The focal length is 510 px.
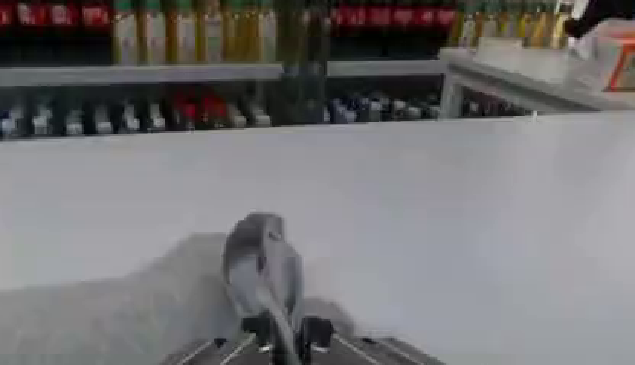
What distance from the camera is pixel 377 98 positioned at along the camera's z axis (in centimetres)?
163.2

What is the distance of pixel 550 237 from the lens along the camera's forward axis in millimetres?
420

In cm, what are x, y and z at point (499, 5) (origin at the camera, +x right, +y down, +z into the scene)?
(53.8, -52.9, 159.8)

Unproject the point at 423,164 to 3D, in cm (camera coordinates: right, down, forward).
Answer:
(10.9, -1.9, 54.9)

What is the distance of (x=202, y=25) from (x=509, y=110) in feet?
3.40

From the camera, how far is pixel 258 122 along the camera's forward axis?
141.7cm

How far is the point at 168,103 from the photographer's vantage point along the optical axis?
4.650 ft

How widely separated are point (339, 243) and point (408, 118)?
1.27 meters

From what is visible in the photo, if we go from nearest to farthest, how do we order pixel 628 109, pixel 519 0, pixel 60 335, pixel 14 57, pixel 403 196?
pixel 60 335, pixel 403 196, pixel 628 109, pixel 14 57, pixel 519 0

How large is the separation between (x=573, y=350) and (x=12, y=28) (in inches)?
48.96

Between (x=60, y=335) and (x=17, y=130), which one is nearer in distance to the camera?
(x=60, y=335)

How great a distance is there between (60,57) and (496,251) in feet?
3.70

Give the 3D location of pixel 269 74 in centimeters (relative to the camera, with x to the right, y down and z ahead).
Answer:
(-13.4, -29.3, 137.1)

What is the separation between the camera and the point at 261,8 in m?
1.31

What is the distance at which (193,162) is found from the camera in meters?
0.50

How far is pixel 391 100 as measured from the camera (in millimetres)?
1630

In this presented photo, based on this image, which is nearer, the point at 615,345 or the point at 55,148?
the point at 615,345

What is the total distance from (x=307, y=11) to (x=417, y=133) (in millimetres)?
711

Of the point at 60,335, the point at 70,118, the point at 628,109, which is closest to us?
the point at 60,335

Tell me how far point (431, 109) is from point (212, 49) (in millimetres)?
730

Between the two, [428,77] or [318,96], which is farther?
[428,77]

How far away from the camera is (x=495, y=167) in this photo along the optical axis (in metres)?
0.56

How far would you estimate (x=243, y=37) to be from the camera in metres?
1.32
